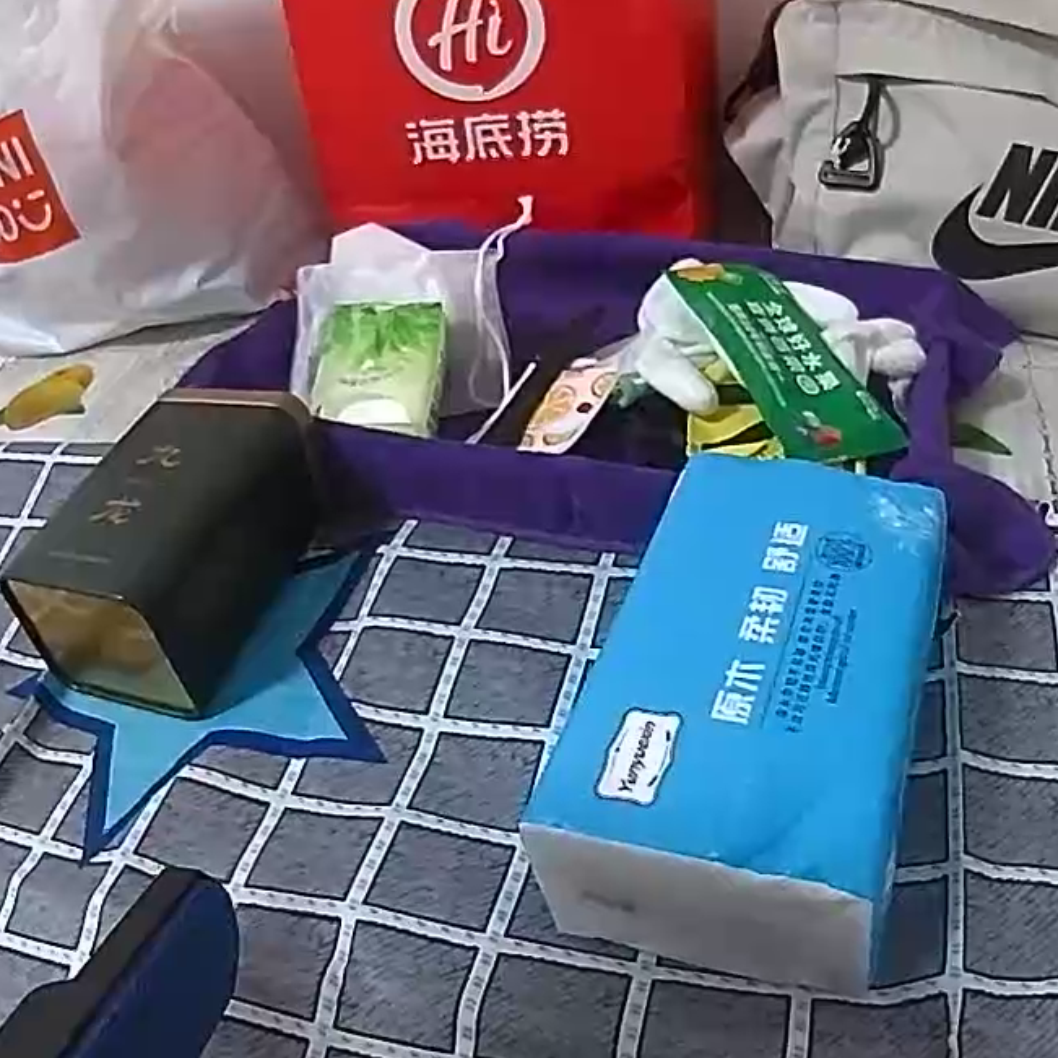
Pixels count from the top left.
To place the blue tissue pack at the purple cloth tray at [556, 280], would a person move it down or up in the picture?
up
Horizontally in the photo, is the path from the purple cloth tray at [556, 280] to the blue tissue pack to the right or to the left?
right
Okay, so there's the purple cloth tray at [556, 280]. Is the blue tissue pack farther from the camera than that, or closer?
closer
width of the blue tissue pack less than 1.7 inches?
No.
